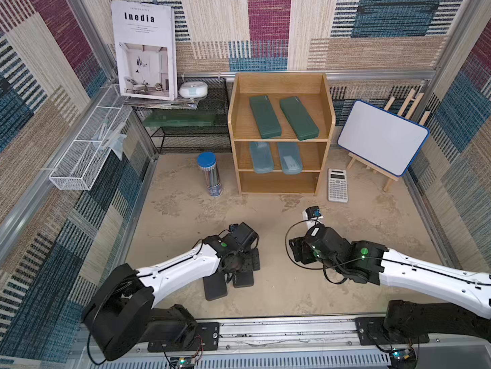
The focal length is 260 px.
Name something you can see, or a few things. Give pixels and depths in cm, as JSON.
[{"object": "white calculator", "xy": [337, 179], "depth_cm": 109.7}, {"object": "white wire basket", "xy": [77, 167], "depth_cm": 71.8}, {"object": "wooden three-tier shelf", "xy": [284, 123], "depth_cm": 86.9}, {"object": "white round device", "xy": [192, 89], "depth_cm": 87.6}, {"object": "wooden easel", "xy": [423, 117], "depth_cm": 90.9}, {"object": "blue-framed whiteboard", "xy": [393, 142], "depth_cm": 94.4}]
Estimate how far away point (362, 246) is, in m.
0.564
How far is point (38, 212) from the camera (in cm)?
64.4
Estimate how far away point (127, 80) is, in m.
0.825
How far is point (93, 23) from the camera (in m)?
0.813
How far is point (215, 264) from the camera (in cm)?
58.0
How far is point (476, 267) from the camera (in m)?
0.821
